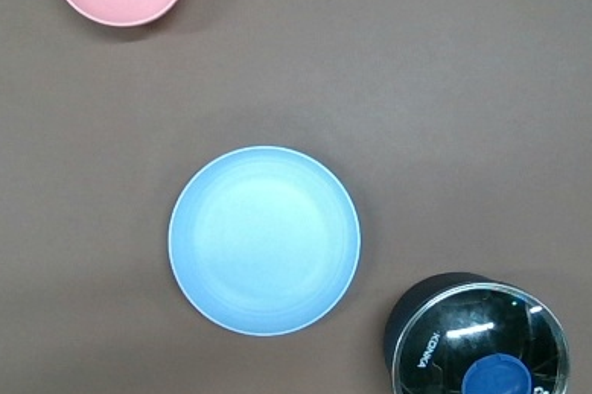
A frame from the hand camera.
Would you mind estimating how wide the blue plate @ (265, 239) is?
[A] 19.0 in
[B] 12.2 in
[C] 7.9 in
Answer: [C] 7.9 in
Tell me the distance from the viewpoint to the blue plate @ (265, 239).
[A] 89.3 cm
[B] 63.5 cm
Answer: [B] 63.5 cm
